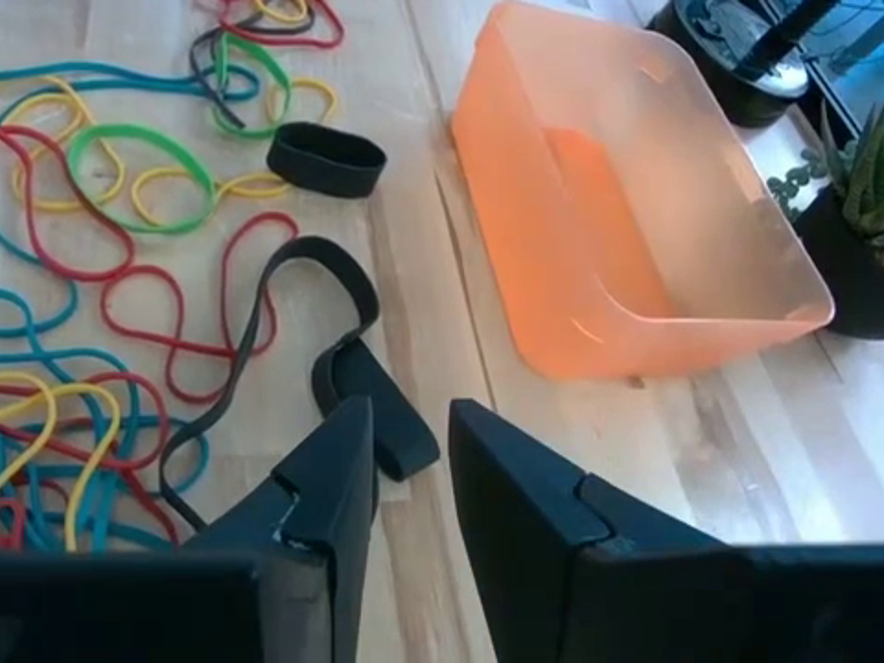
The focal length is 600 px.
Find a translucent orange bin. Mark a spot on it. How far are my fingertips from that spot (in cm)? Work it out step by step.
Where the fingertips would meet: at (425, 430), depth: about 10.9 cm
Translucent orange bin: at (658, 279), depth: about 33.1 cm
Forward = object depth - fingertip depth = 33.1 - 10.9 = 22.2 cm
Right of the fingertips: about 15.1 cm
Down from the fingertips: about -4.6 cm
Distance = sqrt(forward^2 + right^2 + down^2) = sqrt(22.2^2 + 15.1^2 + (-4.6)^2) = 27.2 cm
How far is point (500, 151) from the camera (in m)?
0.285
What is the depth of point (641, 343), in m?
0.234
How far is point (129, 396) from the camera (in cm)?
21.1
